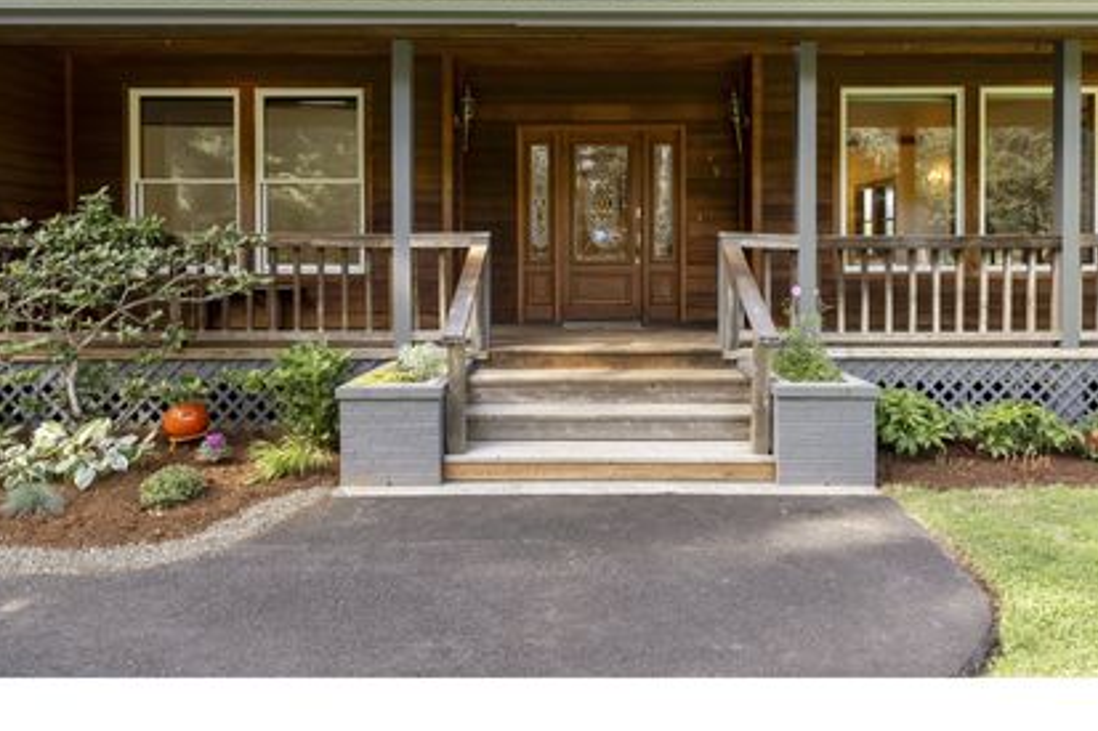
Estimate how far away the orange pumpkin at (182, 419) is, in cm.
606.2
